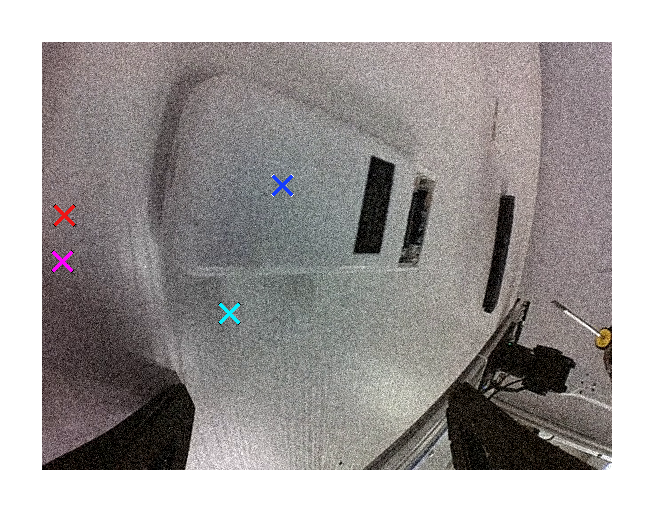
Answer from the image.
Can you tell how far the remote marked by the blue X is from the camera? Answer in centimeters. 8.6 cm, roughly.
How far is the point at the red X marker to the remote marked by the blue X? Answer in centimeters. Just about 6.3 cm.
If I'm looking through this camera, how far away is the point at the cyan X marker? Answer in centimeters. The depth is 10.4 cm.
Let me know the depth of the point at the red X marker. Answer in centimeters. I'd estimate 6.1 cm.
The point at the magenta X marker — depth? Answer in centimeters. 6.2 cm or so.
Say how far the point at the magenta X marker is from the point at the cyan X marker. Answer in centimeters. roughly 6.0 cm
